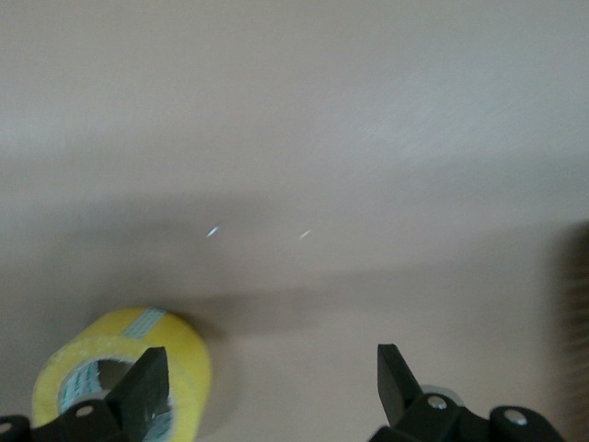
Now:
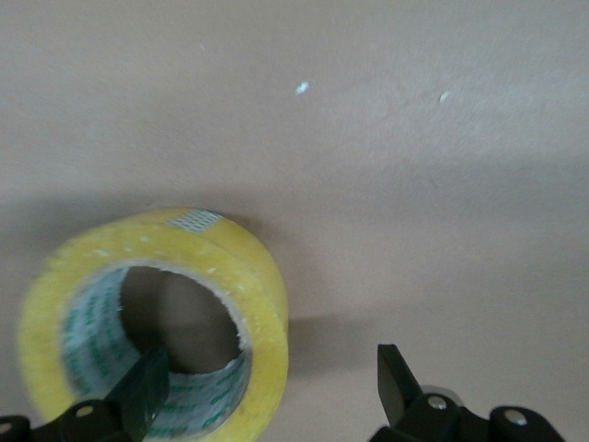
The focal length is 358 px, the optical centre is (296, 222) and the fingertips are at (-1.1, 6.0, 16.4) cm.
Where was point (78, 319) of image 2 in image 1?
[69, 389]
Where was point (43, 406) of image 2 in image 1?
out of view
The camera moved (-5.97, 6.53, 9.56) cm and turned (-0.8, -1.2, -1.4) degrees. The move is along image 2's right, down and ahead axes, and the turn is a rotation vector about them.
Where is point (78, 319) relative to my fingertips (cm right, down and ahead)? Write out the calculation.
Same point in image 1: (69, 389)
Lens distortion: small
With the camera's turn undone = (69, 389) rotated by (0.8, 1.2, 1.4) degrees = (77, 375)
Disparity in y = 375 - 319 = 56 px
Pixels from centre = 375 - 222 = 153 px
Depth = (focal length * move down - pixels from centre * move ahead) / disparity = (358 * 6.53 - 153 * 9.56) / 56 = (2337.74 - 1462.68) / 56 = 875.06 / 56 = 15.6 cm
Right of the camera = (x - centre x) * depth / focal length = (78 - 296) * 15.6 / 358 = -9.5 cm
Down from the camera = (y - centre y) * depth / focal length = (319 - 222) * 15.6 / 358 = 4.2 cm
Offset = (right, down, depth) - fingertips = (-9.5, 4.2, 15.6) - (-1.1, 6.0, 16.4) = (-8.4, -1.8, -0.8) cm
If I closed now, would that point be between the fingertips? no
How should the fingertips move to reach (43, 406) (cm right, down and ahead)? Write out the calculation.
Same point in image 1: out of view, so can't triangulate
Estimated depth ~ 14.6 cm
Right of the camera ~ -10.5 cm
Down from the camera ~ 7.6 cm
Offset = (right, down, depth) - fingertips = (-10.5, 7.6, 14.6) - (-1.1, 6.0, 16.4) = (-9.4, 1.6, -1.8) cm
If I closed now, would that point be between the fingertips? no
